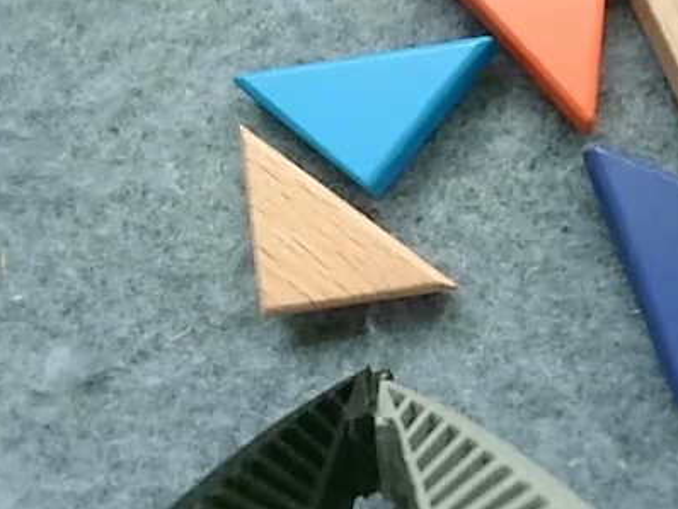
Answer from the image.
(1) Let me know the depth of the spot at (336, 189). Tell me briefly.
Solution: About 144 mm from the camera.
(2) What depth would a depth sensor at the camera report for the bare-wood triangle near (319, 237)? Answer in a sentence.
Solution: Its depth is about 134 mm.
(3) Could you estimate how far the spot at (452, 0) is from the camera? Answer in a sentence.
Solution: The depth is 144 mm.
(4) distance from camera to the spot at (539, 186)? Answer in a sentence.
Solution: The spot at (539, 186) sits about 136 mm away.
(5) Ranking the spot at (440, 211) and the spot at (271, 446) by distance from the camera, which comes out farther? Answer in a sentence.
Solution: That's the spot at (440, 211).
